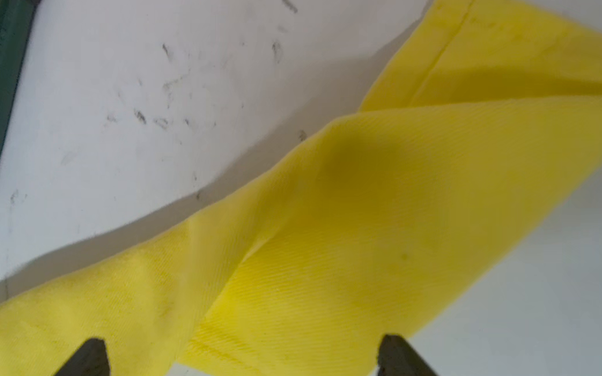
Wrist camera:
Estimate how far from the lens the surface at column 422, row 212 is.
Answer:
around 7 inches
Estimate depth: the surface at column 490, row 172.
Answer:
around 7 inches
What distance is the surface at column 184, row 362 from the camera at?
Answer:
around 7 inches
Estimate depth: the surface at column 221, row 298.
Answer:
around 7 inches
